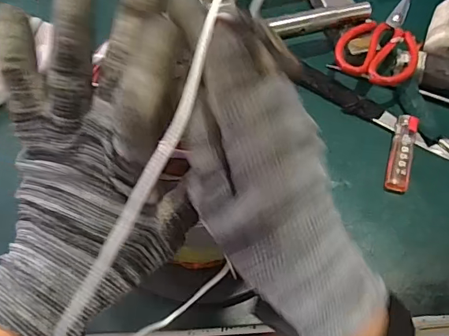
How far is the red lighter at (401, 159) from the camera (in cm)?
46.5
